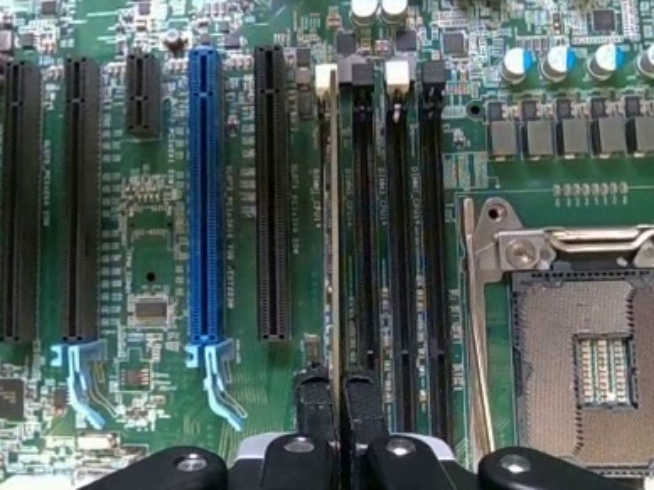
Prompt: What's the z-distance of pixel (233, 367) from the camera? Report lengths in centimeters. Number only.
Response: 20.4

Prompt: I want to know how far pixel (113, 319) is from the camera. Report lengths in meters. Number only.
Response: 0.206

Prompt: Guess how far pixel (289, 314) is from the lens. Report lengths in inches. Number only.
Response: 7.9

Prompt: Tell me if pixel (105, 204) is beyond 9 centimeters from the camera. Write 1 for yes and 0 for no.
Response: 1

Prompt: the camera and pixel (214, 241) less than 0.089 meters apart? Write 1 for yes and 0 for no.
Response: 0

